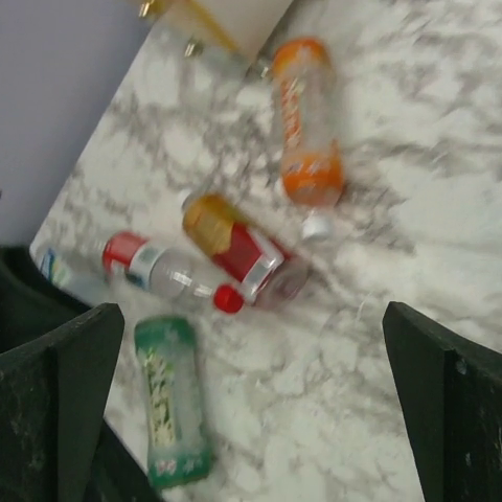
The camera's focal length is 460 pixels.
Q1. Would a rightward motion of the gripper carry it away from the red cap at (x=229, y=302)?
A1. yep

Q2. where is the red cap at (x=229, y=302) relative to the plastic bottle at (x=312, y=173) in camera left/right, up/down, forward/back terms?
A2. 8.3 centimeters left / 12.8 centimeters down / 4.0 centimeters forward

